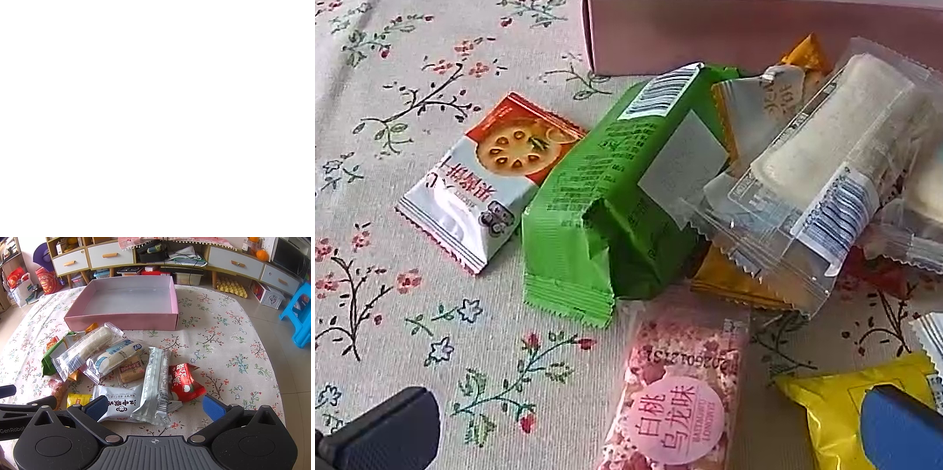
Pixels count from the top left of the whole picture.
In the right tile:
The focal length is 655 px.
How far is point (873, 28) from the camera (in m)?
0.278
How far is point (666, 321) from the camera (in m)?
0.203
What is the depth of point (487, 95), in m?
0.297
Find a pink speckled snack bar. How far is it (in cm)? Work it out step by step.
Pixel: (669, 437)
Edge pixels: (616, 417), (730, 442)
Size in pixels = sqrt((730 - 616)^2 + (442 - 417)^2) = 117 px
Physical size ≈ 3.4 cm
Distance from the camera = focal length * physical size / size in pixels = 655 * 3.4 / 117 = 19.0 cm
